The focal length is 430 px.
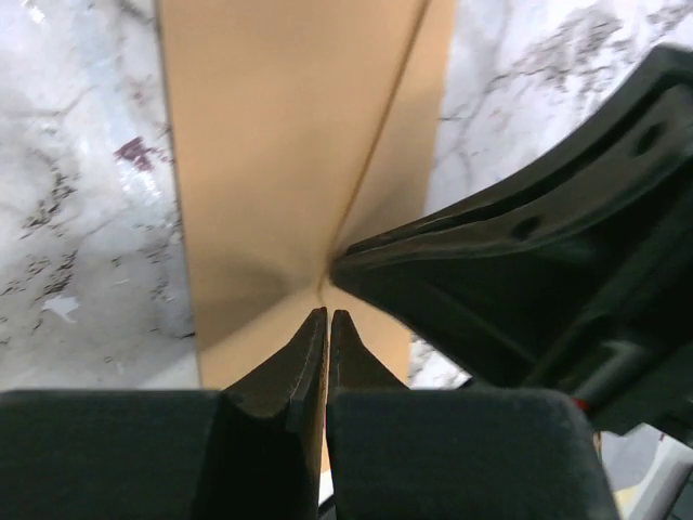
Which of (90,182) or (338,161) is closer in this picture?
(90,182)

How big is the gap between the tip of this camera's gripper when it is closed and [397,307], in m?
0.027

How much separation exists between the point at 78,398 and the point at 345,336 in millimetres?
83

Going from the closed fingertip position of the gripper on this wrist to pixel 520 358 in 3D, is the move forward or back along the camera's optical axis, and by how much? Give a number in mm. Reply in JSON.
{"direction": "back", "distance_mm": 18}

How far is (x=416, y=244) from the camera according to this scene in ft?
0.462

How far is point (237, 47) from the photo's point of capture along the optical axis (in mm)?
120

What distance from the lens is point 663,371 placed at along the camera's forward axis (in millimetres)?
98

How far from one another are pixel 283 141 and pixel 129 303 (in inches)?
2.76

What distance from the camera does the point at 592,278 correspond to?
0.340ft

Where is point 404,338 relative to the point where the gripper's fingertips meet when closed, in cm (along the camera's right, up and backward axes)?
(3.6, -2.0, -7.7)

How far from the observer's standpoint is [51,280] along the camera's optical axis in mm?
111

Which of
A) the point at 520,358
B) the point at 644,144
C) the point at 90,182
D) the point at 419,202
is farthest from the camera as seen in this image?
the point at 419,202

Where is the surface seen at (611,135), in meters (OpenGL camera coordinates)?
(0.067, 0.033, -0.108)

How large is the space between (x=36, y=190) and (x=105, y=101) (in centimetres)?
2.7

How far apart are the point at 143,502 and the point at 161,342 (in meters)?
0.120

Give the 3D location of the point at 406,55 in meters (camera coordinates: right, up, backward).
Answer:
(0.021, 0.080, -0.161)

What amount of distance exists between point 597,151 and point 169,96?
0.115 meters

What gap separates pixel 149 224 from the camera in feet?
0.401

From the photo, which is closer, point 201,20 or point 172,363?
point 201,20

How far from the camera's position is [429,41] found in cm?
16.6

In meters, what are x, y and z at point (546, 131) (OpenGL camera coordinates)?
(0.116, 0.079, -0.249)

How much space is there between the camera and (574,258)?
0.103 m

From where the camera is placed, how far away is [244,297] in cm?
15.2

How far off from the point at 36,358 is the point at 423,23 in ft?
0.559

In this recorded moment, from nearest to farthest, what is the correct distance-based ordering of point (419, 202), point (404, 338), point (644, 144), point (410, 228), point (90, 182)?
1. point (644, 144)
2. point (90, 182)
3. point (410, 228)
4. point (419, 202)
5. point (404, 338)

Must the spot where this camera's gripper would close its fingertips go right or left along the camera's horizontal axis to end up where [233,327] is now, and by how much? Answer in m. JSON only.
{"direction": "left", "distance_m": 0.035}
